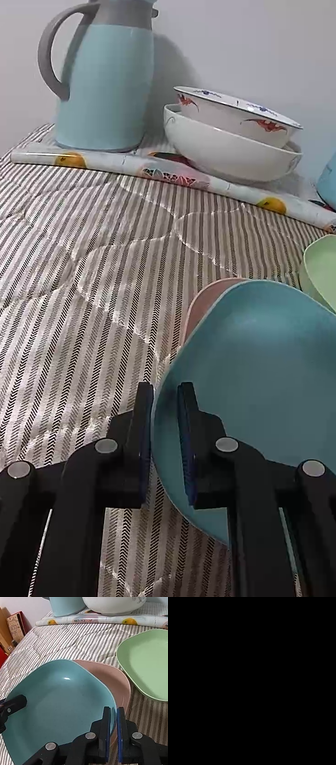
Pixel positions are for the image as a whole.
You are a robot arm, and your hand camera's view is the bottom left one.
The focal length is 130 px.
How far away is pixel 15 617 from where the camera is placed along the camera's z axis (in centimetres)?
63.4

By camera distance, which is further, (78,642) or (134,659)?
(78,642)

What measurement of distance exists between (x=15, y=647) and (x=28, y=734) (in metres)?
0.625

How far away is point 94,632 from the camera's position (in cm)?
30.5

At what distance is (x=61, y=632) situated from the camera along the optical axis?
0.351m

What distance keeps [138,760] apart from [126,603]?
0.309 meters

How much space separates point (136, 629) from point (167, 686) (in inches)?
6.62

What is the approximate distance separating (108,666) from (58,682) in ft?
0.253

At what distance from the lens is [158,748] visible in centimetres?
6.1

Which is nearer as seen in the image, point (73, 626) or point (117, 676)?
point (117, 676)

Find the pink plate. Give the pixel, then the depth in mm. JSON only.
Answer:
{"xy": [111, 680], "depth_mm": 181}

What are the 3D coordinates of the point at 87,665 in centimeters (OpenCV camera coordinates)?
(0.6, -2.4, 20.4)

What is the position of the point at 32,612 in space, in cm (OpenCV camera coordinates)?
(-32.2, -38.0, 62.3)

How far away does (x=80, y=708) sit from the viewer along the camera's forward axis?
15.7 centimetres

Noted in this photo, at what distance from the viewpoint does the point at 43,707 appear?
0.572ft

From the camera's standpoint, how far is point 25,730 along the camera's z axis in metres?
0.161

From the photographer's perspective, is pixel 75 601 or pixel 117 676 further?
pixel 75 601

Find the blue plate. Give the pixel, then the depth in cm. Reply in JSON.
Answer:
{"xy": [61, 701], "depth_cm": 17.0}

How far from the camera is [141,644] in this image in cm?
22.6
